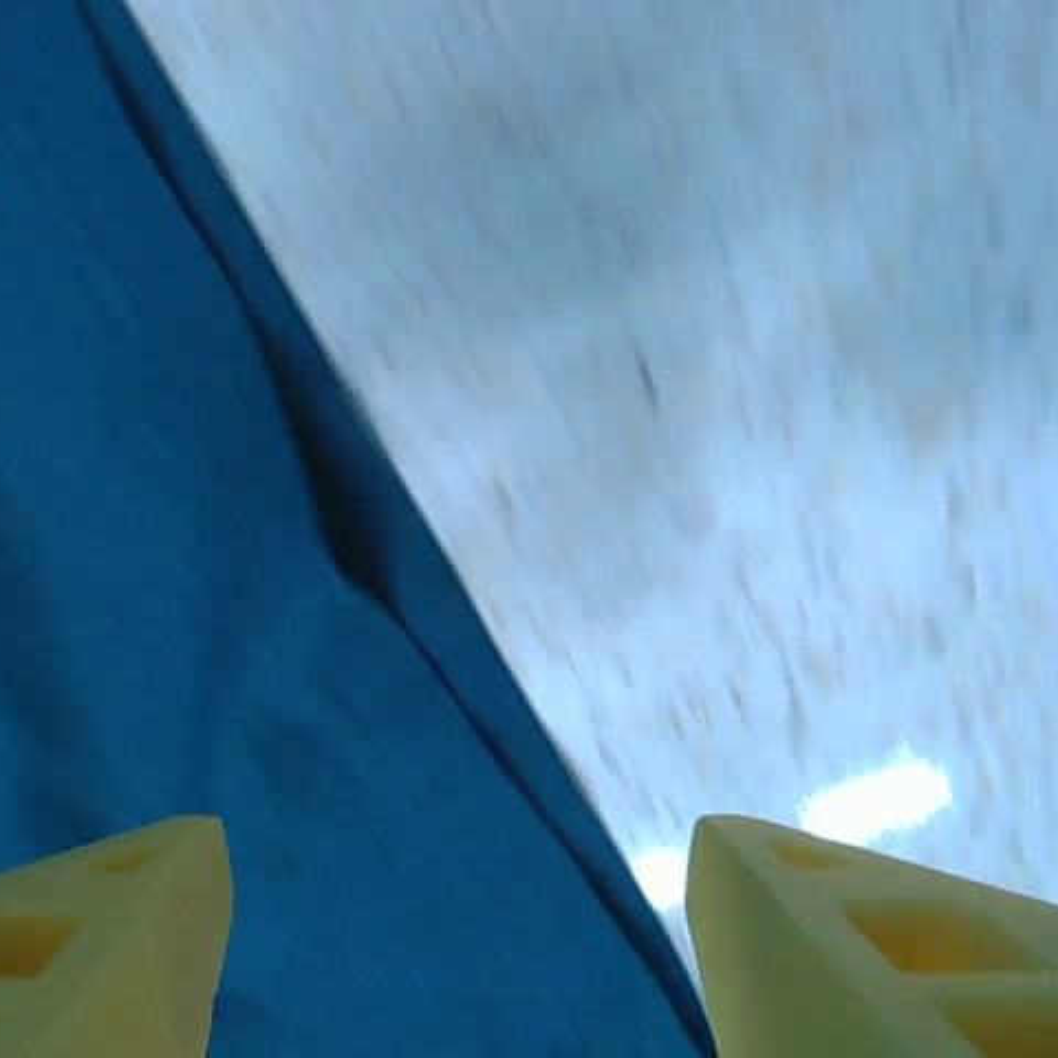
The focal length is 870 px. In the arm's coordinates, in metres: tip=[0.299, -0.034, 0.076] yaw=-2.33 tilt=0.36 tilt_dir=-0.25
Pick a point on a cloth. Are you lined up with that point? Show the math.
Cloth: at (91, 574)
Going straight down, the gripper lands at: (521, 667)
Error right in the picture ≈ -0.086 m
Error up in the picture ≈ 0.016 m
Picture right, in the arm's axes = (cos(yaw), sin(yaw)) = (cos(-2.33), sin(-2.33)) = (-0.688, -0.725)
Picture up, in the arm's axes = (-sin(yaw), cos(yaw)) = (0.725, -0.688)
Move = error right · picture right + error up · picture up = -0.086 · (-0.688, -0.725) + 0.016 · (0.725, -0.688) = (0.071, 0.051) m
New position = tip + move = (0.299, -0.034) + (0.071, 0.051) = (0.370, 0.017) m
Length of the move = √(0.071² + 0.051²) = 0.087 m
Lined up (within 0.02 m)? 0.087 ≥ 0.02, so no
